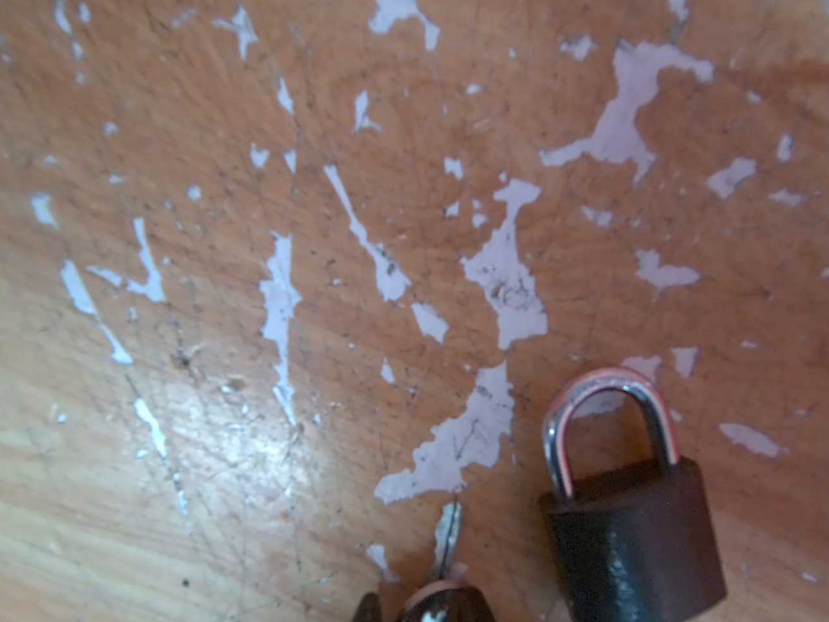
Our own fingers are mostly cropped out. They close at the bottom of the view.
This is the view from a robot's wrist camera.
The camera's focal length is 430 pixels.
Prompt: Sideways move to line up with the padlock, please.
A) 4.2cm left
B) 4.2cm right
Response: B

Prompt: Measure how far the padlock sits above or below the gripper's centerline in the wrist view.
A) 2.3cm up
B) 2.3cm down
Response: A

